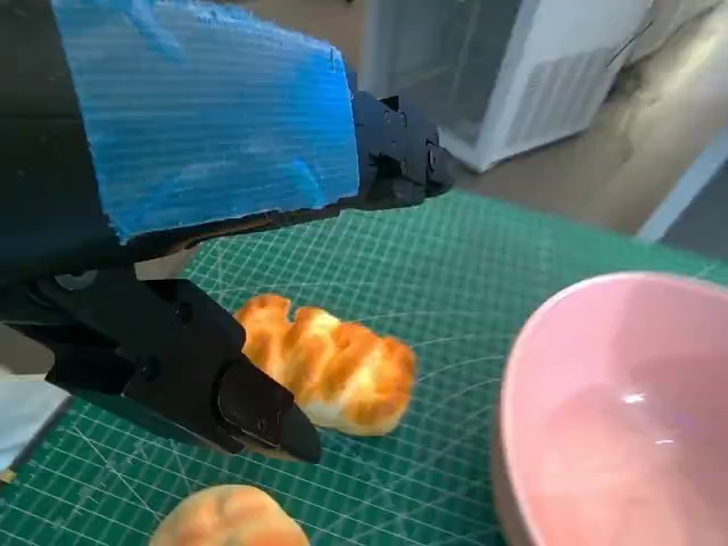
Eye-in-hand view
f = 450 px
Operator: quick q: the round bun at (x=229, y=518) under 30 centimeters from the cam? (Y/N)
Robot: Y
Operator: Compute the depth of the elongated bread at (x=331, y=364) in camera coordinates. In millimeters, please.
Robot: 243 millimeters
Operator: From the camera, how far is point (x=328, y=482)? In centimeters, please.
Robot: 23.6 centimeters
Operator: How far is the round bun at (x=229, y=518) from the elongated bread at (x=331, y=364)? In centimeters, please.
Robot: 8.8 centimeters
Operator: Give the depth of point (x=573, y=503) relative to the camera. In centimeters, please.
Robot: 22.9 centimeters
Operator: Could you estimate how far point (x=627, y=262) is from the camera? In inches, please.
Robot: 14.5 inches
